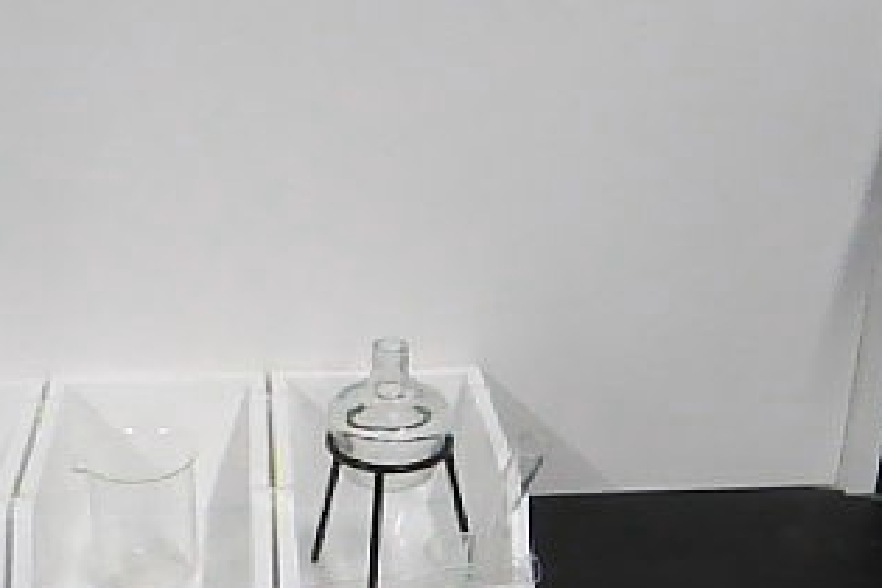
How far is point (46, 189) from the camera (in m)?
0.936
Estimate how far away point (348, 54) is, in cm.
91.9
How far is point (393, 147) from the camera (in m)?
0.944
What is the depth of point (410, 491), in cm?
103.5
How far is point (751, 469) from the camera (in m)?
1.067
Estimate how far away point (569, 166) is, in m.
0.956
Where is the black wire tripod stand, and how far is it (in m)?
(379, 471), 0.871 m
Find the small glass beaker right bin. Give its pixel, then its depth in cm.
(499, 539), 84.0 cm
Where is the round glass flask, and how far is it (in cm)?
(390, 435), 87.5 cm
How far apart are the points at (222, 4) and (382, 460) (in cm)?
31.5
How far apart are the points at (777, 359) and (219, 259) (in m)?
0.422
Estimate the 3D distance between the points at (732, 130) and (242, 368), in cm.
38.4
